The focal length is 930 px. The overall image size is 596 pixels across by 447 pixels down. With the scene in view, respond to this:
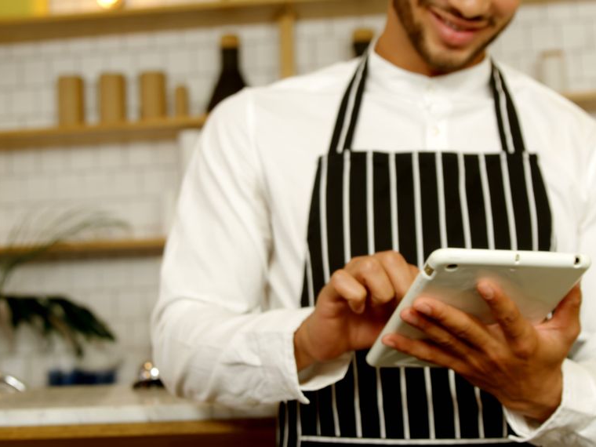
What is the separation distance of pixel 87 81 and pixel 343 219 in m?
2.81

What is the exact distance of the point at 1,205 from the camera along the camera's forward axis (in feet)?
12.8

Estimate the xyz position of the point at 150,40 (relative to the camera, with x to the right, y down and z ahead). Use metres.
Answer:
(-0.61, -0.76, 3.88)

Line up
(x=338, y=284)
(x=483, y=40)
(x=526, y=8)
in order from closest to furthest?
(x=338, y=284) < (x=483, y=40) < (x=526, y=8)

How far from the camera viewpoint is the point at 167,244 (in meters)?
1.36

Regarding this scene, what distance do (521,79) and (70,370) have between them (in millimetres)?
2407

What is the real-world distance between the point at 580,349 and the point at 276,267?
1.49 ft

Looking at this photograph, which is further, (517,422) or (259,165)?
(259,165)

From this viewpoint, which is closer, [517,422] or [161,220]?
[517,422]

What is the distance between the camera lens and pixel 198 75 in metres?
3.83

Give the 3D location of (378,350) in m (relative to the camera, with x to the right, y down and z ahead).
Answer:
(0.09, 0.14, 1.02)

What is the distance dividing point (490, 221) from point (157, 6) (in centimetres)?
256

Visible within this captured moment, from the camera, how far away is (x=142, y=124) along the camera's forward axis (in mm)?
3545

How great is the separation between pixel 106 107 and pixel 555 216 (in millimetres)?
2623

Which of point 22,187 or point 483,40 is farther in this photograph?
point 22,187

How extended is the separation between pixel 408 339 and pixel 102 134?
289cm

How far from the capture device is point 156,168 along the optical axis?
3809 mm

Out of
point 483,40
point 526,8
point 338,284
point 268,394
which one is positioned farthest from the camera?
point 526,8

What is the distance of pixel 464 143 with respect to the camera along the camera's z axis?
56.1 inches

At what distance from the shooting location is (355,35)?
352 centimetres

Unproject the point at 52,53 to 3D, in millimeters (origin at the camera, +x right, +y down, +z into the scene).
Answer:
(-1024, -708, 3940)

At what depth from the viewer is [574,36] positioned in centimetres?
369

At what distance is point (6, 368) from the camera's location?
379 centimetres
